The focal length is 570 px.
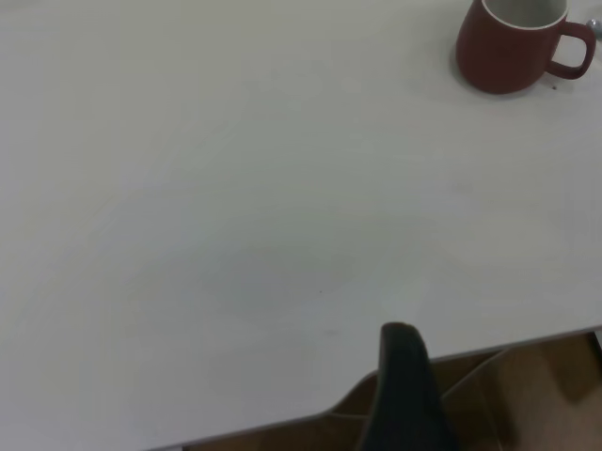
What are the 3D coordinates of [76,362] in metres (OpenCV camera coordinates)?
(-0.181, 0.102, 0.456)

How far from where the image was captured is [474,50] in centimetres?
54.2

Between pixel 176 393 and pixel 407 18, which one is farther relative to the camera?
pixel 407 18

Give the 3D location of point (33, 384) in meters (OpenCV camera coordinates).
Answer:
(-0.211, 0.118, 0.449)

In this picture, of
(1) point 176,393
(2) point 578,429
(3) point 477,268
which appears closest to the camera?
(1) point 176,393

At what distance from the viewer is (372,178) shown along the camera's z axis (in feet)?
1.731

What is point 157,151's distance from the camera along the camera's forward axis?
0.540m

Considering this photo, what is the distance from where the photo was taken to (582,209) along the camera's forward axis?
514mm

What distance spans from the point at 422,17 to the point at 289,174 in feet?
0.779

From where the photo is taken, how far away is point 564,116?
557 mm

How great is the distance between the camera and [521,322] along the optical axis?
1.539ft

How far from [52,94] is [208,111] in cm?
15.4

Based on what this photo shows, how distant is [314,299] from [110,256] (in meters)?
0.178

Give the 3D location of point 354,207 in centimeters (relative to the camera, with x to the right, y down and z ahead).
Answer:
(4.2, -2.3, 51.5)

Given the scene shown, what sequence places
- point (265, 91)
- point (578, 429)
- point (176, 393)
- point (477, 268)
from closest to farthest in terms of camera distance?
1. point (176, 393)
2. point (477, 268)
3. point (265, 91)
4. point (578, 429)

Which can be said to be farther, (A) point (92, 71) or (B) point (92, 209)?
(A) point (92, 71)

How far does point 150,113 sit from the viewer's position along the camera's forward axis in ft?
1.832

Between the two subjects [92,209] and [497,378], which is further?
[497,378]

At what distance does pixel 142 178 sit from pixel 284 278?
163 mm

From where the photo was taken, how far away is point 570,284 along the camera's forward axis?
483 mm

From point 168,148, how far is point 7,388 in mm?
242

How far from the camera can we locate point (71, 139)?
21.48 inches

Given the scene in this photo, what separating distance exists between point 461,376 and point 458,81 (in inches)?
34.19
